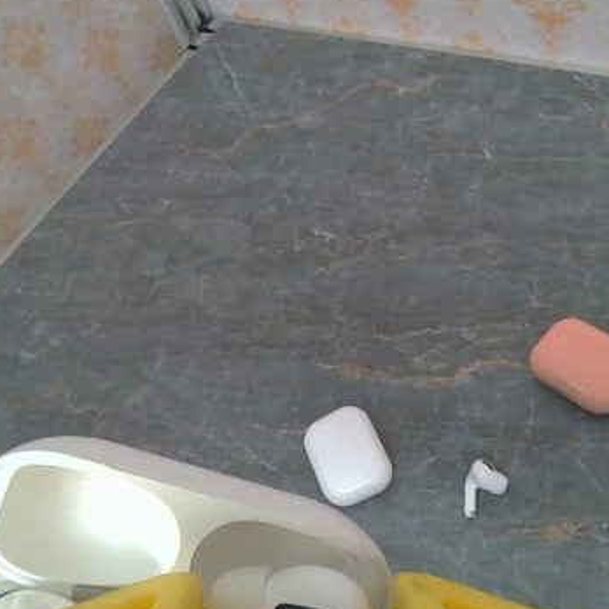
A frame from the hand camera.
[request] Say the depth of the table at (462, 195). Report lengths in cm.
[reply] 51.3cm.
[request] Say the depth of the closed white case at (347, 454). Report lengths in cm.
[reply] 41.3cm.
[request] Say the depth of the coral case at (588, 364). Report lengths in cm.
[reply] 39.1cm.
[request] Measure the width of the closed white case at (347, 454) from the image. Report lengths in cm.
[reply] 4.3cm.
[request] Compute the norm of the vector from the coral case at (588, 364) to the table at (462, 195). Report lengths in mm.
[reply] 179mm.
